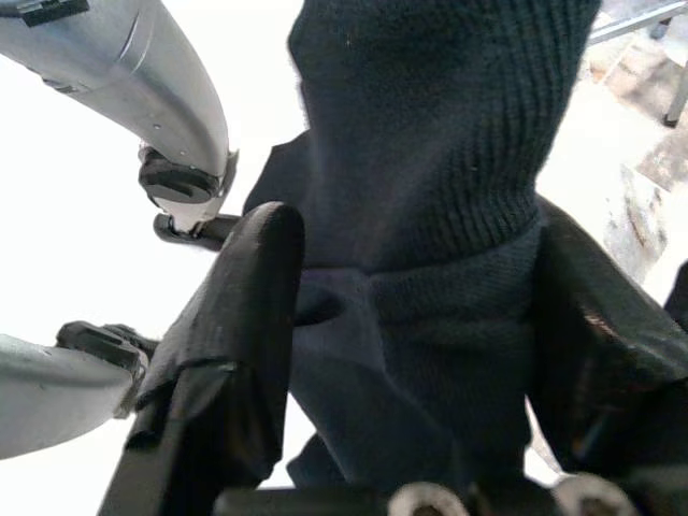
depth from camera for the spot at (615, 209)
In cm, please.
87.8
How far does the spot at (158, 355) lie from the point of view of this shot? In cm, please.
6.2
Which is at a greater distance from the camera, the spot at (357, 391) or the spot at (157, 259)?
spot at (157, 259)
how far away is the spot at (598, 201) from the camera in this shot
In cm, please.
87.5
